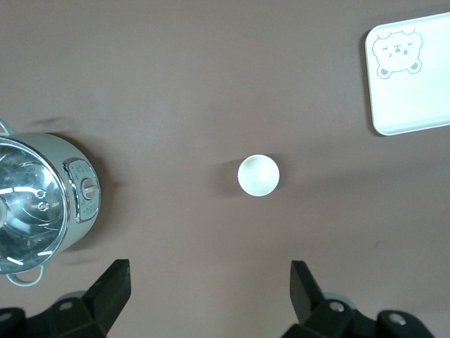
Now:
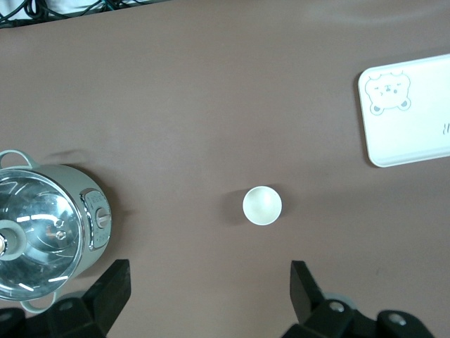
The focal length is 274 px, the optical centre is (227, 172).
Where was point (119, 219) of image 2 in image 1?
[109, 191]
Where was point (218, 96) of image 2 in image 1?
[211, 58]
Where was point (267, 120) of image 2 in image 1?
[265, 85]
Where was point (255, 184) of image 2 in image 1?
[251, 153]
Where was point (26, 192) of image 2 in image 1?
[7, 162]
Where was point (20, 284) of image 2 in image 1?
[7, 259]
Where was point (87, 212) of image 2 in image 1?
[72, 183]
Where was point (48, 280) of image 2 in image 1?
[34, 254]
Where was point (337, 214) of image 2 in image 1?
[337, 185]
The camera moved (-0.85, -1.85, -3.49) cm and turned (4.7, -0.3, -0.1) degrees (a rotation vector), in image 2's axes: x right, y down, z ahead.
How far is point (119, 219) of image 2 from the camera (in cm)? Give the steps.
Match in image 1: (109, 191)
Lens distortion: small
Without the rotation = (109, 191) rotated by (-4.7, 0.3, 0.1) degrees = (110, 213)
Disparity in x = 110 - 119 = -9 px, too small to triangulate
Depth ~ 62.4 cm
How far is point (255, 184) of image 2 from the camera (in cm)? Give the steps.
Match in image 1: (251, 153)
Lens distortion: small
Without the rotation = (251, 153) rotated by (-4.7, 0.3, 0.1) degrees = (252, 176)
Disparity in y = 176 - 184 = -8 px, too small to triangulate
Depth ~ 61.9 cm
